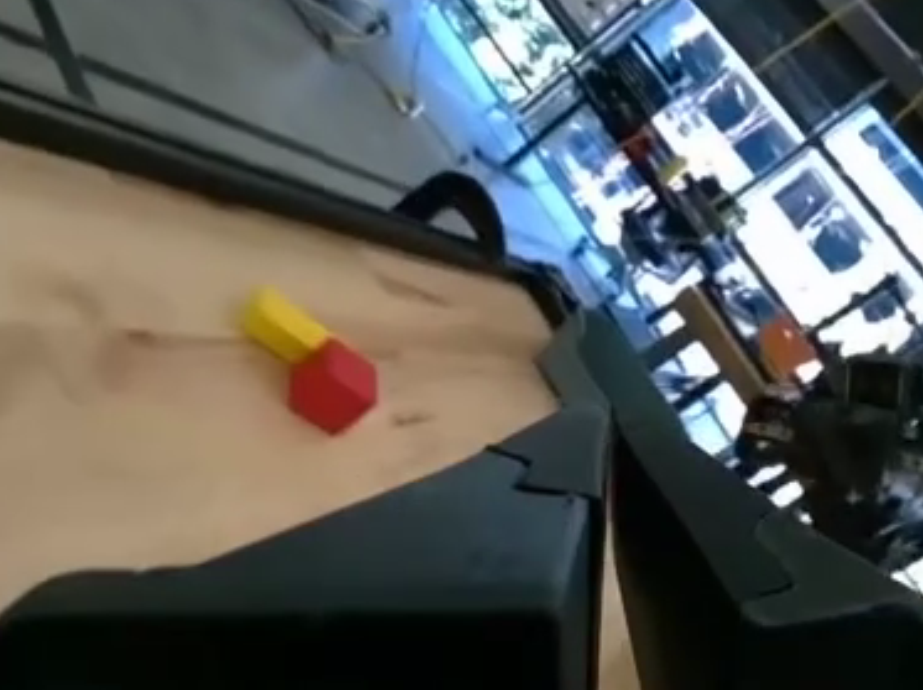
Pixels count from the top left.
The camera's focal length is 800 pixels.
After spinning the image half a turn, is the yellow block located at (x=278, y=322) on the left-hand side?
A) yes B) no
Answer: B)
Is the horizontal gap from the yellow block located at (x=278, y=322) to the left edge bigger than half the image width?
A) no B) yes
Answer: A)
